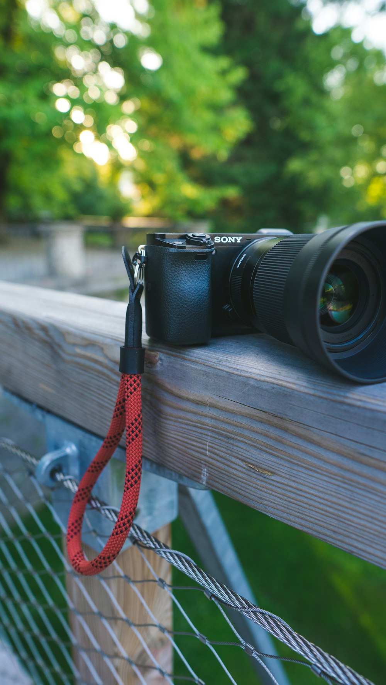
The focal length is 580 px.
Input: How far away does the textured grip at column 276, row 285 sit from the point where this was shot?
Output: About 0.330 meters.
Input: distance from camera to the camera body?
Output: The camera is 0.362 meters from the camera body.
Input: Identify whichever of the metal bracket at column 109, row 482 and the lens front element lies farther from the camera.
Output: the metal bracket
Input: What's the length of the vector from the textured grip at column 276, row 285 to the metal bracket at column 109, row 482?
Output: Around 0.177 meters, point to point.
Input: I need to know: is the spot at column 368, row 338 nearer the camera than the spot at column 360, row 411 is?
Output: no
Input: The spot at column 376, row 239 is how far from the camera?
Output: Depth: 0.325 meters.
